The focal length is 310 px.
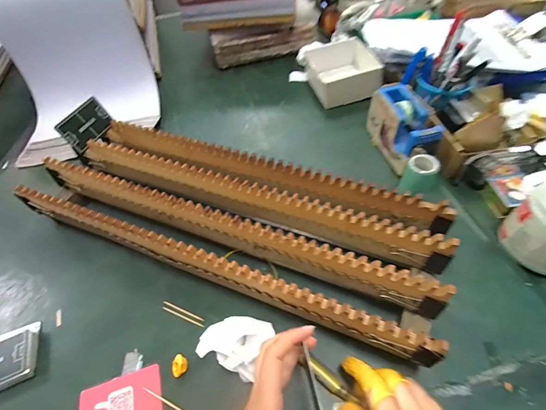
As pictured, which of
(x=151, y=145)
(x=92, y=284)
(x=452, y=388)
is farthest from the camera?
(x=151, y=145)

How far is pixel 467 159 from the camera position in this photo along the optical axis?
47.2cm

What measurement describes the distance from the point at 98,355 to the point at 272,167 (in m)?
0.313

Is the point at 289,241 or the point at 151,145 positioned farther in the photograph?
the point at 151,145

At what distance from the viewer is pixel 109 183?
436 mm

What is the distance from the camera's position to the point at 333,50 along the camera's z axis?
67.1 centimetres

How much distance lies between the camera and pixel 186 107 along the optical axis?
662 millimetres

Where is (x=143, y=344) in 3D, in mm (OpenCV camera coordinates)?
(-153, 165, 366)

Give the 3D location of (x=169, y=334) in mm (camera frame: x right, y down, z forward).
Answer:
(-122, 154, 367)

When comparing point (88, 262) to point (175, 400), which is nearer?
point (175, 400)

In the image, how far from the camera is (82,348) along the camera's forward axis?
365 millimetres

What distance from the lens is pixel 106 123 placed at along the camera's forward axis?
0.525 m

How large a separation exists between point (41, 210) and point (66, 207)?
91 mm

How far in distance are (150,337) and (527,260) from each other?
0.484m

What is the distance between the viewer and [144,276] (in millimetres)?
415

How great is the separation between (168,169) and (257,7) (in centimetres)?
45.8

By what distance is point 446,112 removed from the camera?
0.492 m

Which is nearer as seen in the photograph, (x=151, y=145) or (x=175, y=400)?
(x=175, y=400)

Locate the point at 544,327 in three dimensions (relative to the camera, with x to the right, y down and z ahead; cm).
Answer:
(30.7, 13.8, 34.9)

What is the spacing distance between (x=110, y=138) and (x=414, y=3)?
0.811 meters

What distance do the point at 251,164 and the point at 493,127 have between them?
1.245ft

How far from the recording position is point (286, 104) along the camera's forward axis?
0.633 metres

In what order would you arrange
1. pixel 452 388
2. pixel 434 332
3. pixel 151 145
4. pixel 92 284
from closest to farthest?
pixel 452 388 → pixel 434 332 → pixel 92 284 → pixel 151 145
